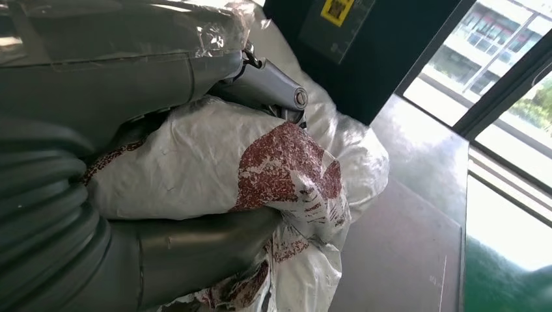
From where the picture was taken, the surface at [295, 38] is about 31.0 centimetres away.
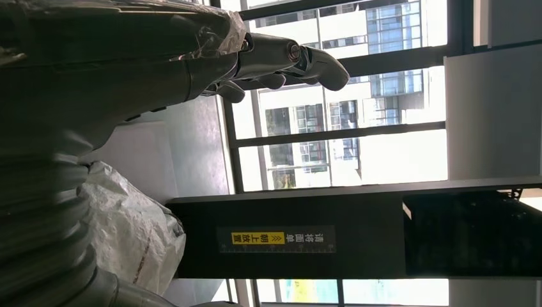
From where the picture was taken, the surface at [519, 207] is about 37.9 centimetres away.
